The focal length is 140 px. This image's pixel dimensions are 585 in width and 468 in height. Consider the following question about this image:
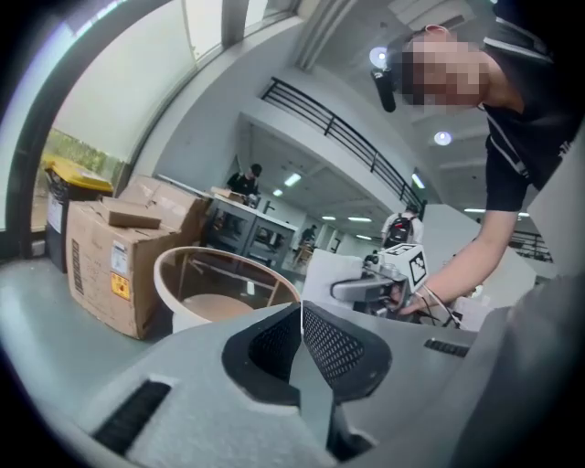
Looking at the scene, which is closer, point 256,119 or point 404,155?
point 256,119

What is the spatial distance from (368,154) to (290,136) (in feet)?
7.488

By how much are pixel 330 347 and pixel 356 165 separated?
11.702 ft

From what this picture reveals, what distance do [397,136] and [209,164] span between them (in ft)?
17.664

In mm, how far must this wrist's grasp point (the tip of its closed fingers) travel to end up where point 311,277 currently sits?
97

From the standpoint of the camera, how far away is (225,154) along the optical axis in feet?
8.196

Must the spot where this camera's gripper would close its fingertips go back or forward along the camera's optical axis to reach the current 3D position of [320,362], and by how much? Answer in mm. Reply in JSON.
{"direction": "back", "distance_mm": 36}

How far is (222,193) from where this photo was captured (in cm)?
110.5

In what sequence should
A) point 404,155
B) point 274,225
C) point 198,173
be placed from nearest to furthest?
point 274,225, point 198,173, point 404,155

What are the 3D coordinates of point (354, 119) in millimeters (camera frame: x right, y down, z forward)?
(1555, -3114, 2925)

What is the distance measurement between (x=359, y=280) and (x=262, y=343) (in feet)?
0.617

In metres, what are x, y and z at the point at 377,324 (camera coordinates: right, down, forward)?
(0.049, 0.056, 0.069)

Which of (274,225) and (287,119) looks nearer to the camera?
(274,225)

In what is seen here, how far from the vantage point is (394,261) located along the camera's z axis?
0.230 meters

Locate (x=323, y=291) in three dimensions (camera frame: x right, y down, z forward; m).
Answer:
(0.041, 0.087, 0.201)

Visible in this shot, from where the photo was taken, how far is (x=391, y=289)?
7.94 inches

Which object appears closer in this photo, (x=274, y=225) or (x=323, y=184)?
(x=274, y=225)

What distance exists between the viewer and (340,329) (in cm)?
6.7

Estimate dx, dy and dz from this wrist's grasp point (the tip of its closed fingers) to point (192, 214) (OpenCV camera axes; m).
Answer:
(-0.675, -0.183, 0.650)

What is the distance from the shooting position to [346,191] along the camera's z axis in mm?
4142

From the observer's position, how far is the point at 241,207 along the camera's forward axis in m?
1.182

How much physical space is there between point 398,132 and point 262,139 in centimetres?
435.2

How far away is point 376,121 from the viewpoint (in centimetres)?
309.0

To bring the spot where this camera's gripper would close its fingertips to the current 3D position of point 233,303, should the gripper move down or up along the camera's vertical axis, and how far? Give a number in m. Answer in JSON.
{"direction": "down", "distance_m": 0.363}

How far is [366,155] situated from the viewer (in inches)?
124.36

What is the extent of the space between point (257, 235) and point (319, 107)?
3.452 m

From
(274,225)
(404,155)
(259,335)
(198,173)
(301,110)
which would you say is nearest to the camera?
(259,335)
